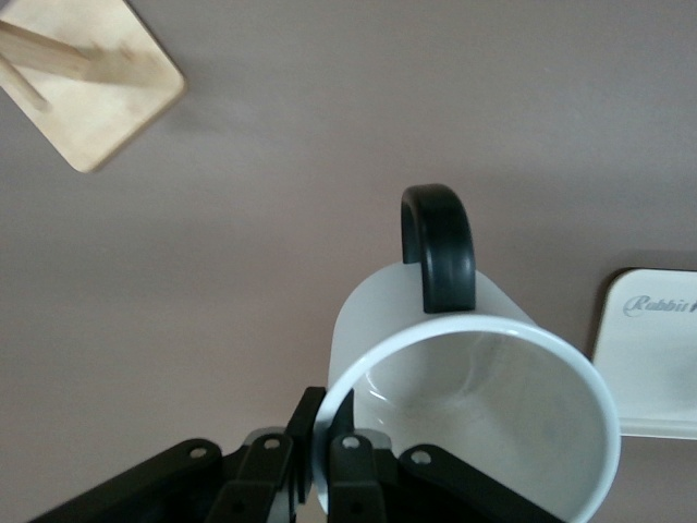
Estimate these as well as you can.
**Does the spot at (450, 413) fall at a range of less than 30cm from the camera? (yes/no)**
Yes.

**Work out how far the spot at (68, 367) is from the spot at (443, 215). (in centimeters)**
It comes to 59.1cm.

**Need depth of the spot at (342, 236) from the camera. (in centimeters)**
Approximately 48.9cm.

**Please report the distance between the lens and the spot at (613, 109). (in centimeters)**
About 44.6cm.

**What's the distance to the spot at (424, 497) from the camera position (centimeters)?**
It's 10.4cm away.

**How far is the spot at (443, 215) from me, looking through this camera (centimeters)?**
Approximately 12.7cm.

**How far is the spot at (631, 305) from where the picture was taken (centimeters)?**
The camera is 49.9cm from the spot at (631, 305).

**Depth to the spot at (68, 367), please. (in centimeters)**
The depth is 54.2cm.

